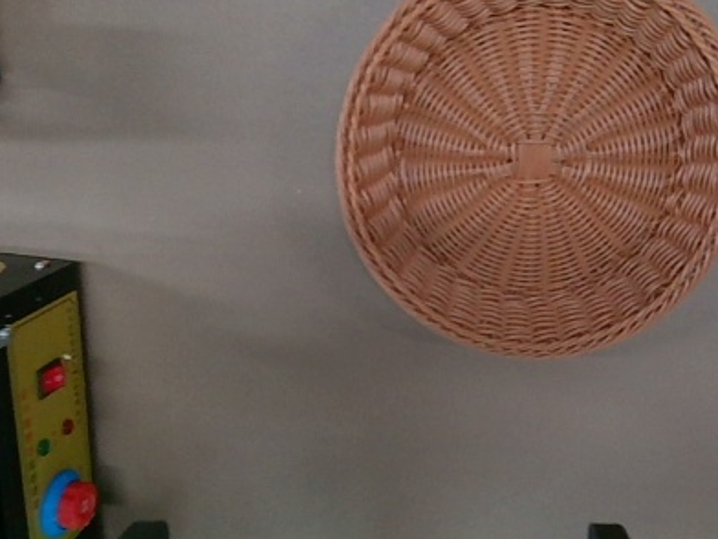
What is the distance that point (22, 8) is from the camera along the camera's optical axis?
0.60 m

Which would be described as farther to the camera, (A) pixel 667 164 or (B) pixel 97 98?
(B) pixel 97 98

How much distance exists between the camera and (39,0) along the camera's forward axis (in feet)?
1.95

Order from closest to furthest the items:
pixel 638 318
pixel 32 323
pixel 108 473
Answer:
pixel 638 318 → pixel 32 323 → pixel 108 473

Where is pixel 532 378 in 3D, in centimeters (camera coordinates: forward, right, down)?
(60.1, 15.1, 9.5)

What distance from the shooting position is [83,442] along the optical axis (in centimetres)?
67.2

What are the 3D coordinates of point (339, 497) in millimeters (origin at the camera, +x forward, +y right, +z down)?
(667, -17, 216)

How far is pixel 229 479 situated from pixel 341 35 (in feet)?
1.35

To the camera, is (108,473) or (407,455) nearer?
(407,455)

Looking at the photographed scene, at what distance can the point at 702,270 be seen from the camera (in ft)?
1.62

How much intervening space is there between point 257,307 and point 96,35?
249 millimetres

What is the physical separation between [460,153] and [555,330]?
0.16 meters

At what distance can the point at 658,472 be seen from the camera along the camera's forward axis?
0.60 m

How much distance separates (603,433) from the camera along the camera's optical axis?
0.60 metres

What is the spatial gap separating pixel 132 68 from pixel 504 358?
38.4cm

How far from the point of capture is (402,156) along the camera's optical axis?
0.56m

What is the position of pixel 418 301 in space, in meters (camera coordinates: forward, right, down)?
(0.548, 0.047, 0.025)

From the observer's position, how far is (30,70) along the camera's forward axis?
610 millimetres

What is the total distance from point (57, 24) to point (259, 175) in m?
0.19

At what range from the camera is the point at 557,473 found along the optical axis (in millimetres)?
620

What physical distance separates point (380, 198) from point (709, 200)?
244 millimetres

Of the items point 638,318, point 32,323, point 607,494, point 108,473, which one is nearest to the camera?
point 638,318
